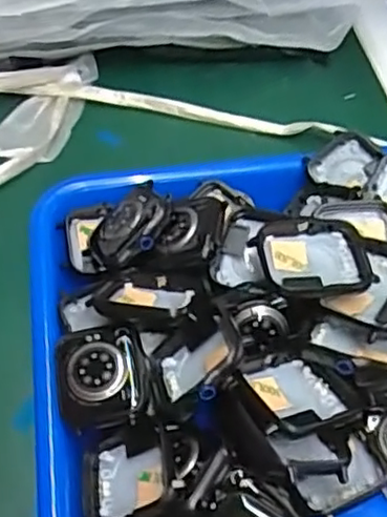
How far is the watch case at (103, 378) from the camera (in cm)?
27.8
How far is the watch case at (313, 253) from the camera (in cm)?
28.1
